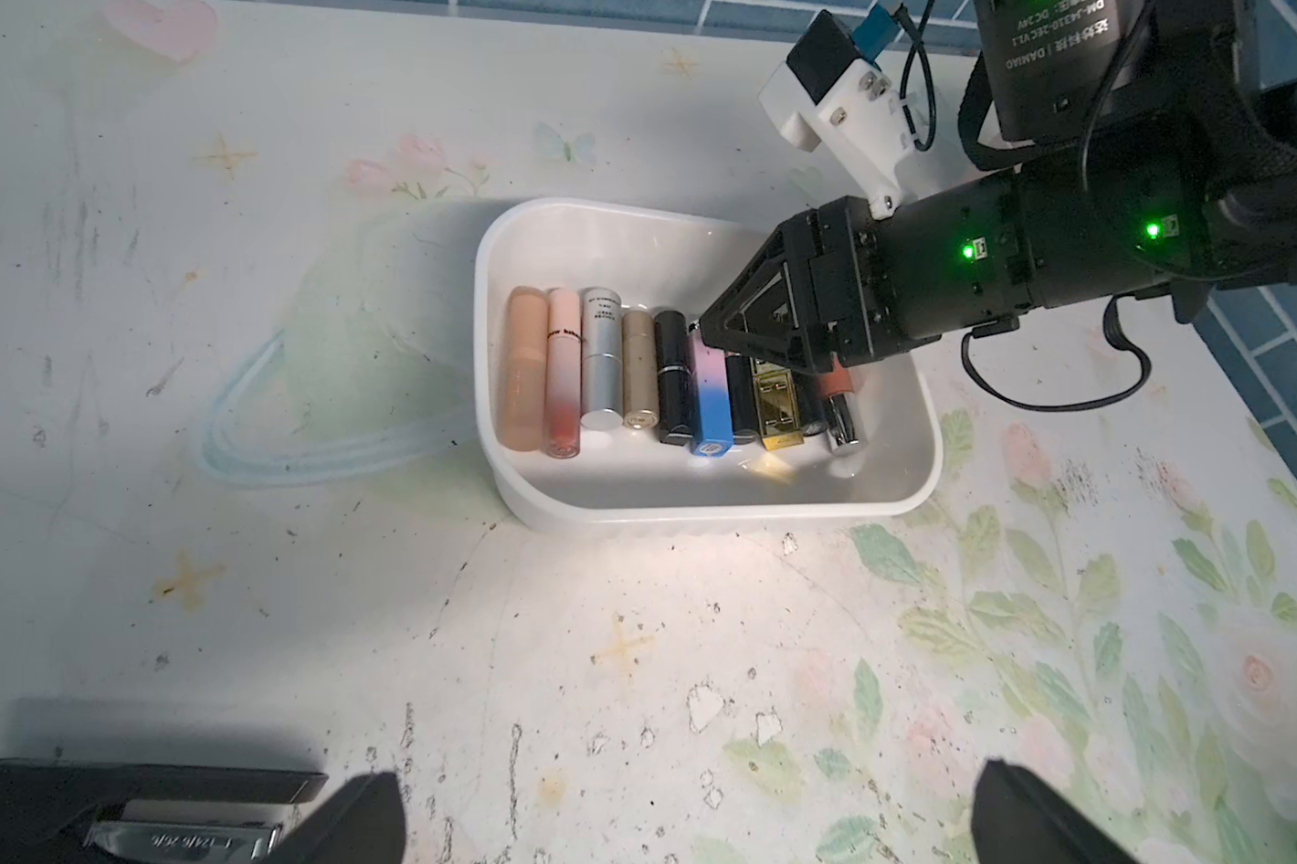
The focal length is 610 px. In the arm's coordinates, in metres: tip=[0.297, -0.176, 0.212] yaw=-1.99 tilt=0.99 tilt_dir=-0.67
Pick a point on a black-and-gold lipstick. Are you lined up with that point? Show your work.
Black-and-gold lipstick: at (776, 413)
Going straight down, the gripper lands at: (519, 775)
Error right in the image: about 0.115 m
Error up in the image: about 0.166 m
Image right, in the arm's axes = (cos(yaw), sin(yaw)) = (cos(-1.99), sin(-1.99)) = (-0.407, -0.913)
Image up, in the arm's axes = (-sin(yaw), cos(yaw)) = (0.913, -0.407)
Move = error right * image right + error up * image up = 0.115 * (-0.407, -0.913) + 0.166 * (0.913, -0.407) = (0.105, -0.173) m
Goal = tip + move = (0.297, -0.176) + (0.105, -0.173) = (0.402, -0.349) m
Distance to move = sqrt(0.105^2 + (-0.173)^2) = 0.202 m
Lined up (within 0.02 m)? 0.202 >= 0.02, so no
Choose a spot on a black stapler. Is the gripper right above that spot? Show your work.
Black stapler: at (114, 833)
Going straight down, the gripper lands at: (519, 775)
Error right in the image: about -0.131 m
Error up in the image: about -0.015 m
Image right, in the arm's axes = (cos(yaw), sin(yaw)) = (cos(-1.99), sin(-1.99)) = (-0.407, -0.913)
Image up, in the arm's axes = (-sin(yaw), cos(yaw)) = (0.913, -0.407)
Move = error right * image right + error up * image up = -0.131 * (-0.407, -0.913) + (-0.015) * (0.913, -0.407) = (0.040, 0.126) m
Goal = tip + move = (0.297, -0.176) + (0.040, 0.126) = (0.337, -0.050) m
Distance to move = sqrt(0.040^2 + 0.126^2) = 0.132 m
Lined up (within 0.02 m)? 0.132 >= 0.02, so no
